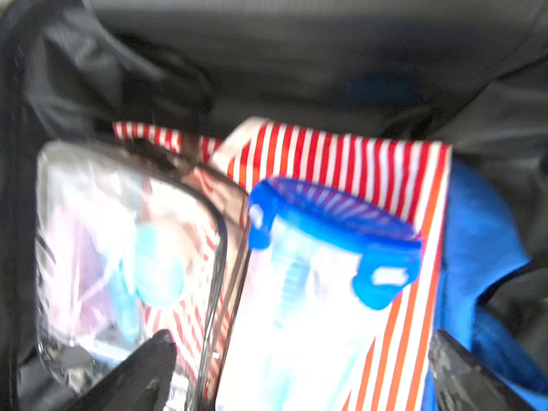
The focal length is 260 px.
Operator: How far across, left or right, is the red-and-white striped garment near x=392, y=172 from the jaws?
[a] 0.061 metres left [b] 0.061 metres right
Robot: b
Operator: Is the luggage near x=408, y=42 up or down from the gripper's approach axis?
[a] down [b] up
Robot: b
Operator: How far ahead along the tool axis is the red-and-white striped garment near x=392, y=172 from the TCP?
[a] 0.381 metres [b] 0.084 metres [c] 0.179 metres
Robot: b
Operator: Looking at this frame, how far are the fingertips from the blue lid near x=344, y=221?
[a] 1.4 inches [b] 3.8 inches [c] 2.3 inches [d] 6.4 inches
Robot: c
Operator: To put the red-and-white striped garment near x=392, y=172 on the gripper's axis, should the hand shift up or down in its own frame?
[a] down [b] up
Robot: b
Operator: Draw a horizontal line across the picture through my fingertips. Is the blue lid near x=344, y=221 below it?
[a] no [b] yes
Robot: a
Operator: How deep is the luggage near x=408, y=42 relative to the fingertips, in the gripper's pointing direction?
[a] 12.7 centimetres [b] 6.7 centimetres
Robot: b
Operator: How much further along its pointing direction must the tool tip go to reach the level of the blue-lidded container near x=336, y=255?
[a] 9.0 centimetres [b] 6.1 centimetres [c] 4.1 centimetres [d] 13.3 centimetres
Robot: c
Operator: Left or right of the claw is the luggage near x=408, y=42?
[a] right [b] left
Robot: a
